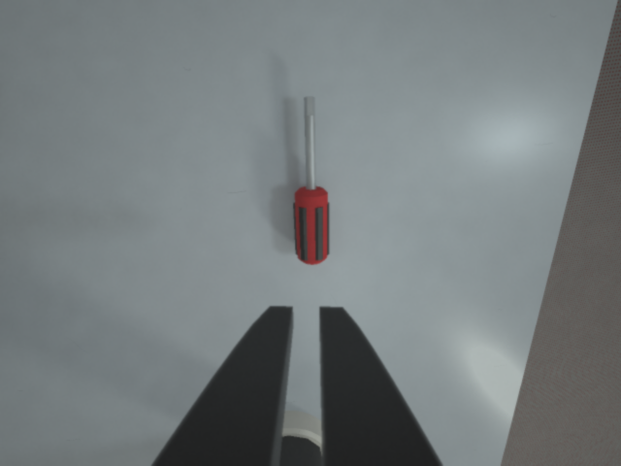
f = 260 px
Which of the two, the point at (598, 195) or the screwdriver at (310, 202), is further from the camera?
That's the point at (598, 195).
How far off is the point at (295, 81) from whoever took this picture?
The point at (295, 81) sits about 15.7 cm away.
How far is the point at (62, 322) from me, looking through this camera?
20.8 cm.
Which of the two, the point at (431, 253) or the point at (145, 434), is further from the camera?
the point at (145, 434)
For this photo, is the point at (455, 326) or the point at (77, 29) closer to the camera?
Closer: the point at (77, 29)
